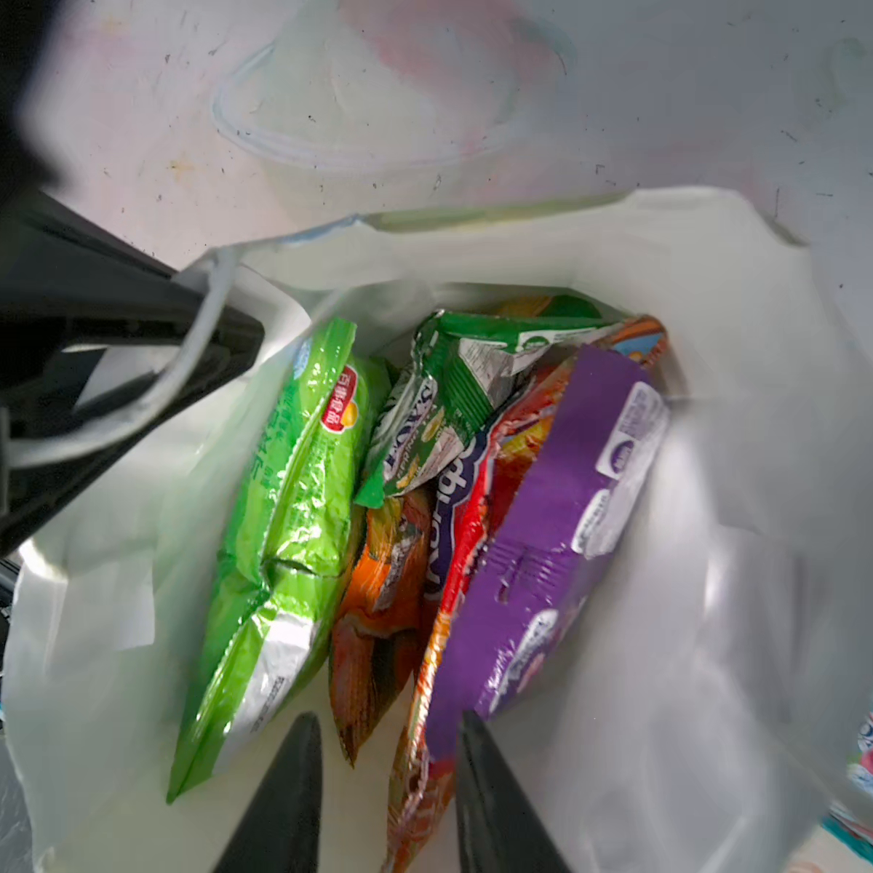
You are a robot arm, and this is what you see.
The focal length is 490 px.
Asked which side of the purple packet at 551,550 the green packet at 293,532 is on, which answer would be a lie, left or right?
=> Right.
From the camera, which is not to the right of the other, the green packet at 293,532 or the purple packet at 551,550?
=> The green packet.
